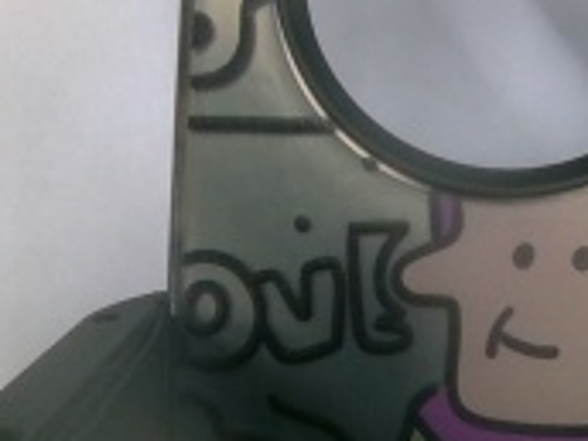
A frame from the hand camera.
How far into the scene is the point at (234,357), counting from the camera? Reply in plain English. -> The point at (234,357) has a depth from the camera of 3.1in.
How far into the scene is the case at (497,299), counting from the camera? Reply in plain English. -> The case at (497,299) has a depth from the camera of 2.9in.
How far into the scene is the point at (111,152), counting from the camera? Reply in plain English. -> The point at (111,152) has a depth from the camera of 5.3in.
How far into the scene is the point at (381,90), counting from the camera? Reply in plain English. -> The point at (381,90) has a depth from the camera of 5.1in.
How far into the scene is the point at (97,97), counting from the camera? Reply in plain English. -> The point at (97,97) has a depth from the camera of 5.4in.
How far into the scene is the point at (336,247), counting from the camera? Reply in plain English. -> The point at (336,247) has a depth from the camera of 3.1in.
